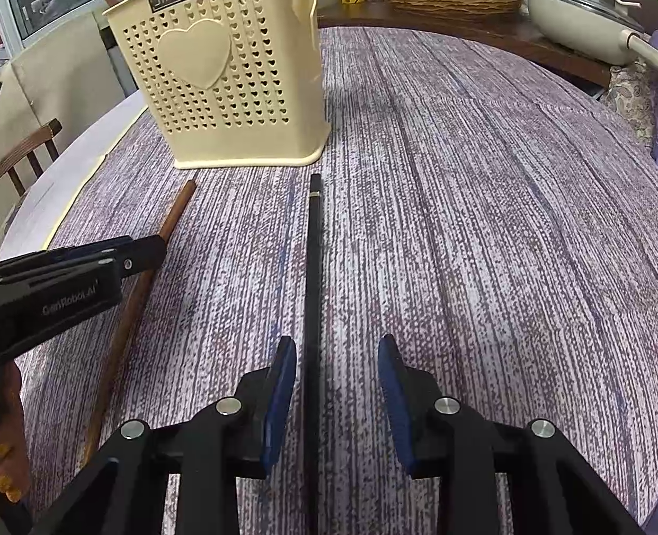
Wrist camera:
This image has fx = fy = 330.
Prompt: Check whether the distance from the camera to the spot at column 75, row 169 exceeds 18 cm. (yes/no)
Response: Yes.

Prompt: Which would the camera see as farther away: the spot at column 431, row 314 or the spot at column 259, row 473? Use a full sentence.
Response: Checking the spot at column 431, row 314 against the spot at column 259, row 473, the farther from the camera turns out to be the spot at column 431, row 314.

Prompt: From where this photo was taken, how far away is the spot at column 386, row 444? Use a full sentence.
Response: Relative to the camera, the spot at column 386, row 444 sits at a depth of 11.5 cm.

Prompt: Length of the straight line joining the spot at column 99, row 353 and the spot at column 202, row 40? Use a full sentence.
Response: The 3D distance between the spot at column 99, row 353 and the spot at column 202, row 40 comes to 19.9 cm.

